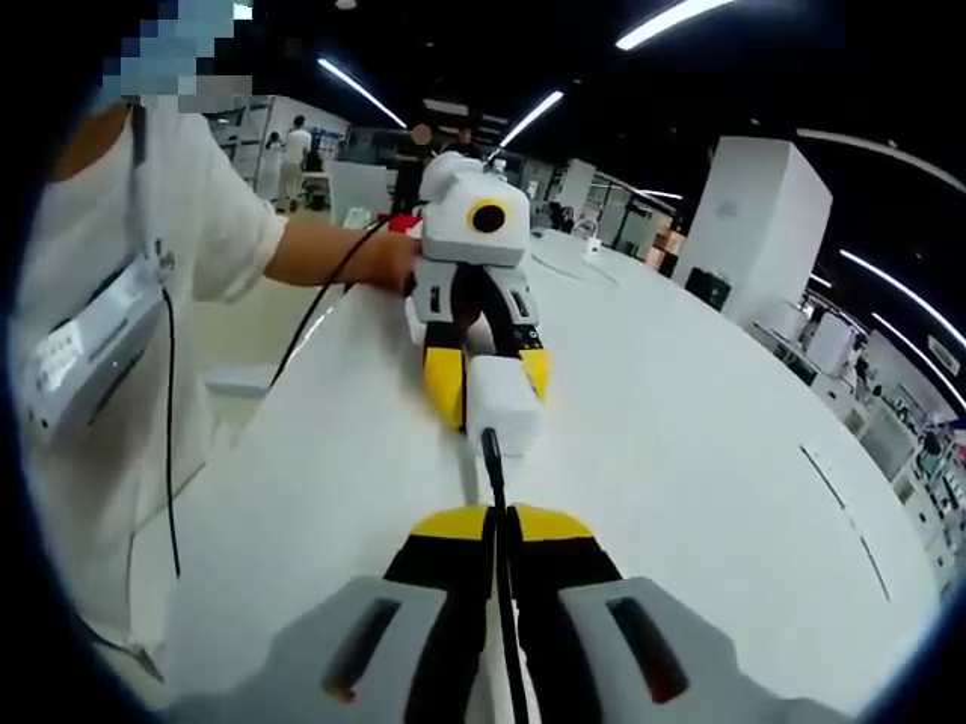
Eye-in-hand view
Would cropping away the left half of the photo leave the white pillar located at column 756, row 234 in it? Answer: yes
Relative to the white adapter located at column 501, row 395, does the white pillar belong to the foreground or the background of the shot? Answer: the background
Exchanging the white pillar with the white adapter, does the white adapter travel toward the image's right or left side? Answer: right
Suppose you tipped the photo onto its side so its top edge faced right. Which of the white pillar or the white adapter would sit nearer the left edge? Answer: the white adapter
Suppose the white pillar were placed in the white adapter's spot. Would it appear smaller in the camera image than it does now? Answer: no
